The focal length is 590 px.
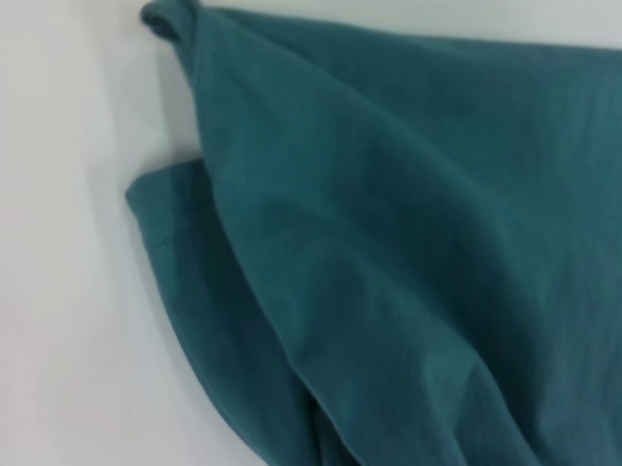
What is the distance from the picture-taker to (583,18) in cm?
30.9
